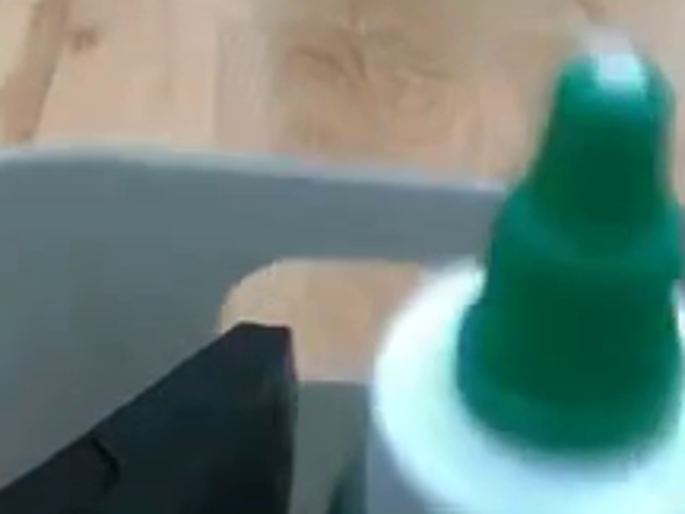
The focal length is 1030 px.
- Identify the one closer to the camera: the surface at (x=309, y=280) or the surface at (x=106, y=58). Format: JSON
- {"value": "surface at (x=309, y=280)"}
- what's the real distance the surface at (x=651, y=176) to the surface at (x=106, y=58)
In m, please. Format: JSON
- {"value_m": 0.262}
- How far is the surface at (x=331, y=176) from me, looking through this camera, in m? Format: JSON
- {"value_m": 0.124}
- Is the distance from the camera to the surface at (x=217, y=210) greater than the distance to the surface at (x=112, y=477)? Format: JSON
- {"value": true}
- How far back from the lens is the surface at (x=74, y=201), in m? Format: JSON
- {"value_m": 0.119}
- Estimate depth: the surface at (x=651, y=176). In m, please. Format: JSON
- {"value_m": 0.066}
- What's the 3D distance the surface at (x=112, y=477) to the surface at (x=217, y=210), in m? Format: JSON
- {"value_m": 0.056}
